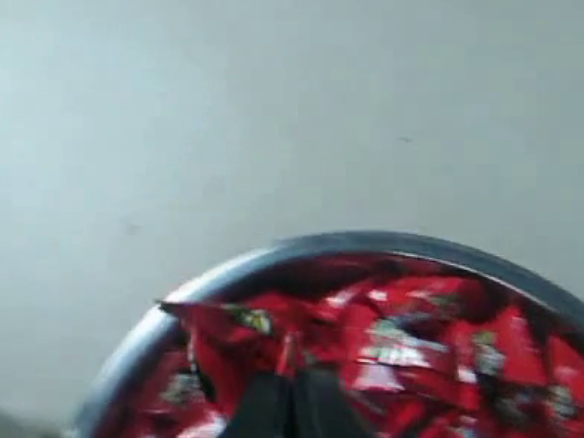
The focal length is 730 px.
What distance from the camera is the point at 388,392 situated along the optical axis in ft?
0.849

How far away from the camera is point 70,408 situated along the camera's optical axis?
30.4 cm

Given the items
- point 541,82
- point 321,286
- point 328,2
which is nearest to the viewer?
point 321,286

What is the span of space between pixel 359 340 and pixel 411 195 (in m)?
0.069

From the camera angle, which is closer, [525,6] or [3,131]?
[525,6]

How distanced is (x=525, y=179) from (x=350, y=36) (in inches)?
3.80

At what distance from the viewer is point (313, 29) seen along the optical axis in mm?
324

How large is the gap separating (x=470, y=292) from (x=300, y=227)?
0.264 feet

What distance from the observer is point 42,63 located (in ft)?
1.126

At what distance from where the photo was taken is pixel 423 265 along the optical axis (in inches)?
10.20

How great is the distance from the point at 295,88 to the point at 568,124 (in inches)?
4.45

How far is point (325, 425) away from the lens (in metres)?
0.096

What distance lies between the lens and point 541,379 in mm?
244

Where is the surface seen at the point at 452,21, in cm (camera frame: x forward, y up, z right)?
(31.4, 8.4, 6.8)

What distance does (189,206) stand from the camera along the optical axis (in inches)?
12.40

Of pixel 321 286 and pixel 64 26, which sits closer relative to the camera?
pixel 321 286

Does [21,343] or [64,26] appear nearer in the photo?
[21,343]

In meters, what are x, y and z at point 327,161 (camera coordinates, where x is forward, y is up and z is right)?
(0.309, 0.024, 0.015)

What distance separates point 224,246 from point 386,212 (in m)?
0.069

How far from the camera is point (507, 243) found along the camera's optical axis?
0.946 feet

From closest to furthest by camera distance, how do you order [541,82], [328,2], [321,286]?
[321,286], [541,82], [328,2]

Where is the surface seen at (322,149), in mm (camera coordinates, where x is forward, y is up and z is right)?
(311, 29, 13)

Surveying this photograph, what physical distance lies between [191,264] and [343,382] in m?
0.087
